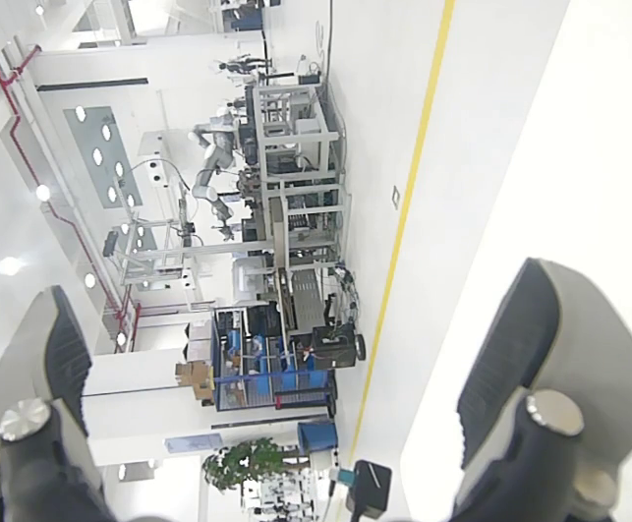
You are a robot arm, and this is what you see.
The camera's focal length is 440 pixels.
Operator: Say the depth of the spot at pixel x=64, y=195. Reply in plain English.
Robot: The spot at pixel x=64, y=195 sits 6.16 m from the camera.
Operator: distance between the spot at pixel x=108, y=87 and the spot at pixel x=64, y=195? Reply in plain English.
Robot: The Euclidean distance from the spot at pixel x=108, y=87 to the spot at pixel x=64, y=195 measures 1.70 m.
Operator: What is the distance between the camera and the spot at pixel x=285, y=483? Reply in plain English.
Robot: The distance between the camera and the spot at pixel x=285, y=483 comes out to 6.33 m.
Operator: Guess how far the spot at pixel x=108, y=87 is from the lens. Reply in plain English.
Robot: The distance between the camera and the spot at pixel x=108, y=87 comes out to 6.02 m.
